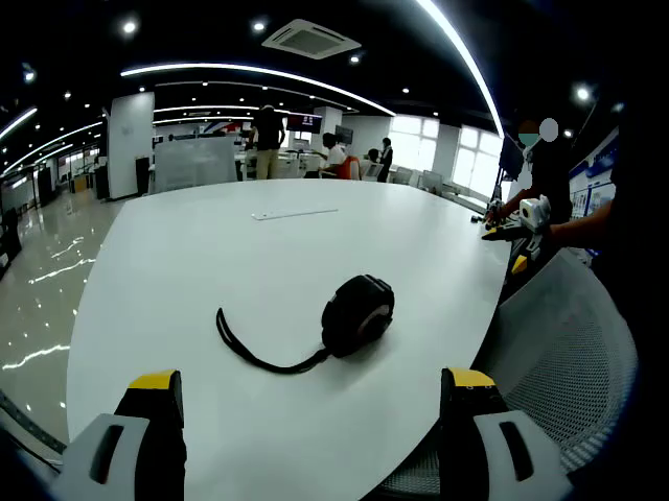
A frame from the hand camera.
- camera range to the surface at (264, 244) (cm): 45.9
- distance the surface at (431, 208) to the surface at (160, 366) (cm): 117.6
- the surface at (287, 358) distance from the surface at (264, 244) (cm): 28.4
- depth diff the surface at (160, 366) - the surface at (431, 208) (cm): -82.4
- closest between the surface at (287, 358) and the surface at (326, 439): surface at (326, 439)
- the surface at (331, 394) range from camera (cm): 19.8
